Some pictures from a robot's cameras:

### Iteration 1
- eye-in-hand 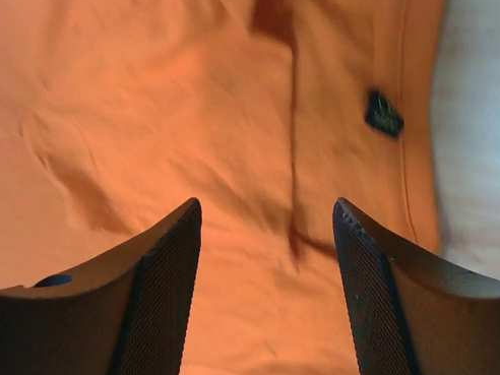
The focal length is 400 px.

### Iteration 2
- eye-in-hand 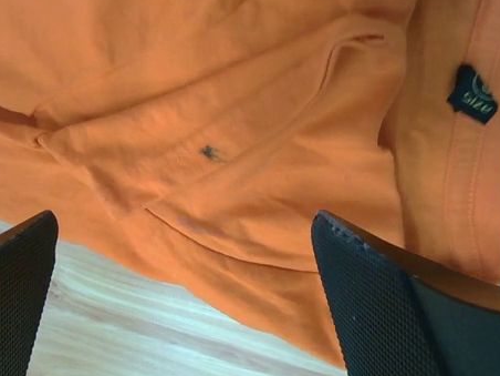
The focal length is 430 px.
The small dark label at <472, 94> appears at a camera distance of 15.4 cm.
